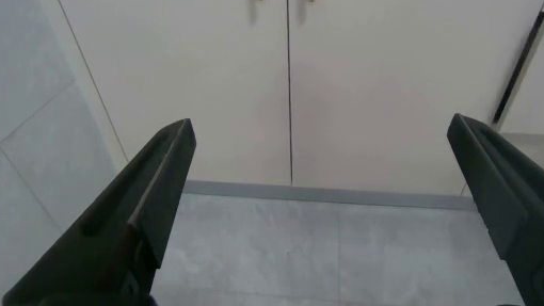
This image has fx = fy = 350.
Question: What distance is the grey floor at <309, 261> from the camera at? Roughly is fine.
Answer: about 86 cm

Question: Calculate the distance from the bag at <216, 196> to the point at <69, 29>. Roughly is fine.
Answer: I can't tell, because I don't see any bag.

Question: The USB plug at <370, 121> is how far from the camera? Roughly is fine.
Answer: This photo doesn't show any USB plug.

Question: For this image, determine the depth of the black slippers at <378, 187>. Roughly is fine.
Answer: I don't see the black slippers anywhere in the frame.

